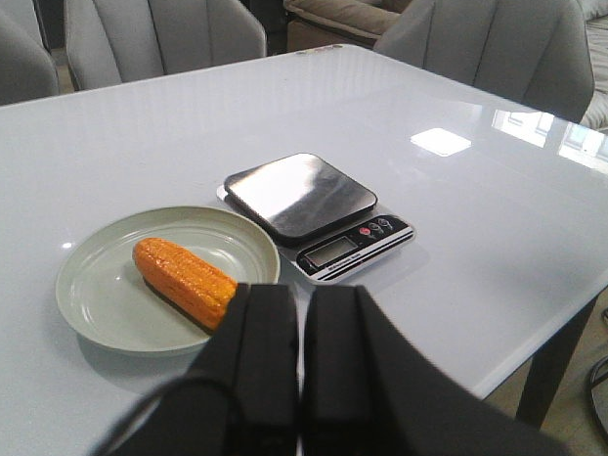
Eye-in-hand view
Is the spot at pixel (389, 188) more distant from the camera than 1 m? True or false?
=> false
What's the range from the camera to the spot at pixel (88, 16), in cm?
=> It's about 104.4 cm away.
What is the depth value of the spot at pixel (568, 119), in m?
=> 1.034 m from the camera.
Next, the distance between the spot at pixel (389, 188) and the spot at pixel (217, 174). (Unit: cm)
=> About 23.1 cm, straight-line.
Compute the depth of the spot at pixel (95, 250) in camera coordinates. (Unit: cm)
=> It's 47.4 cm away.
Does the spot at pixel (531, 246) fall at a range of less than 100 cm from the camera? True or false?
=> true
